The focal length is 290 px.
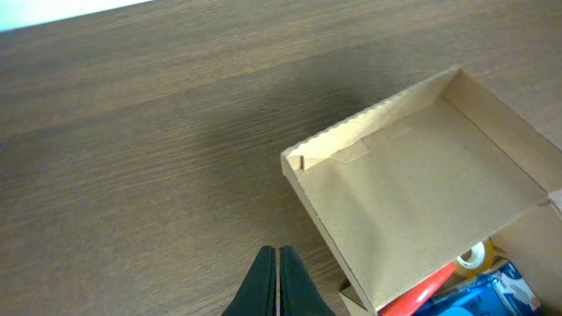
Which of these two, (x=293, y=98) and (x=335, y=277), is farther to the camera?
(x=293, y=98)

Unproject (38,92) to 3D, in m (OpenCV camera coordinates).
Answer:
(-0.299, -0.081, 0.346)

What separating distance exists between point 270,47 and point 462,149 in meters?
0.262

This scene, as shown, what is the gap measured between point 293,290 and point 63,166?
14.40 inches

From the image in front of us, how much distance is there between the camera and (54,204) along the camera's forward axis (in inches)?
12.38

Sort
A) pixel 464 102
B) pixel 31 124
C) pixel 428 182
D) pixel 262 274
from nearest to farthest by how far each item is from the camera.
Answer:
1. pixel 262 274
2. pixel 428 182
3. pixel 464 102
4. pixel 31 124

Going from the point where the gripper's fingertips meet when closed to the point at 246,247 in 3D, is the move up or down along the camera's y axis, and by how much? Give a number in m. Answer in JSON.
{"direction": "down", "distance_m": 0.065}

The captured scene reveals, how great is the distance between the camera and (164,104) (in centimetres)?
35.4

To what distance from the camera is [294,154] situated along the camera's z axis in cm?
24.9

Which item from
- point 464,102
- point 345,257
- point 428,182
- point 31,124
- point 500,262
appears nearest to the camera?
point 345,257

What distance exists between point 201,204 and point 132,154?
10.4 cm

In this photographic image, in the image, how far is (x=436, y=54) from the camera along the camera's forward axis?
1.319ft

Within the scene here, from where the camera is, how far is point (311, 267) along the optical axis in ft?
1.039

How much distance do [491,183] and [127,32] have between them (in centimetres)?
45.6

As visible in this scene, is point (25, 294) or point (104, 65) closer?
point (25, 294)

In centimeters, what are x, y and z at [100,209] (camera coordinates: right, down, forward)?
(-20.3, 5.6, 31.6)

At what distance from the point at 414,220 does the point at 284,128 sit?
0.182 metres

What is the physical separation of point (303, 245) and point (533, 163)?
0.238 metres

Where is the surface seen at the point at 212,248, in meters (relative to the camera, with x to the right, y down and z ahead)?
(-0.077, 0.099, 0.314)

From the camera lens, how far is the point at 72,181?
0.322 m

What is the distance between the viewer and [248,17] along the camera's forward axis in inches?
15.61

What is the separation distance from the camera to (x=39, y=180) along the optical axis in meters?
0.320

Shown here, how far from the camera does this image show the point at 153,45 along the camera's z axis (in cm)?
37.4

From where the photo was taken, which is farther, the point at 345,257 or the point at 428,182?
the point at 428,182

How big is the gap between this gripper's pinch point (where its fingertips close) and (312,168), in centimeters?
18.1

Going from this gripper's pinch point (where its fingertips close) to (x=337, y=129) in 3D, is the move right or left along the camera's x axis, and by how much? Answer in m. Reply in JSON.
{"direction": "right", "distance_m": 0.050}

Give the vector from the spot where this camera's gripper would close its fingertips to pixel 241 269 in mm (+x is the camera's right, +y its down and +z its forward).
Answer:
(-43, 88, 215)
